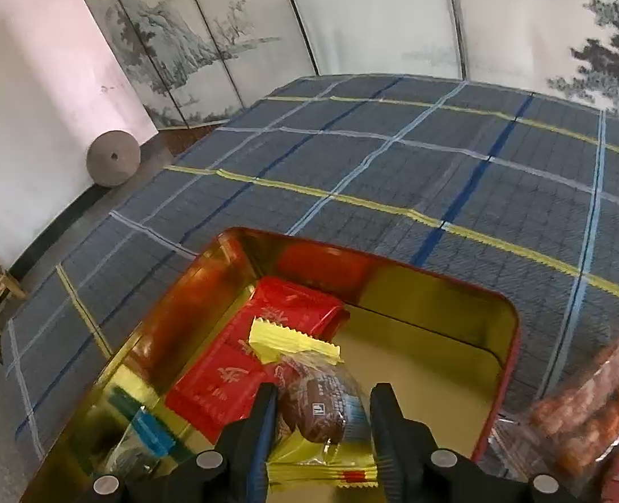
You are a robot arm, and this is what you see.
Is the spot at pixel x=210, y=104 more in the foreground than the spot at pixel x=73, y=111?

Yep

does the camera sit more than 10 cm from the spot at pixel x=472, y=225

Yep

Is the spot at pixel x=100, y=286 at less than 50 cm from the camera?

Yep

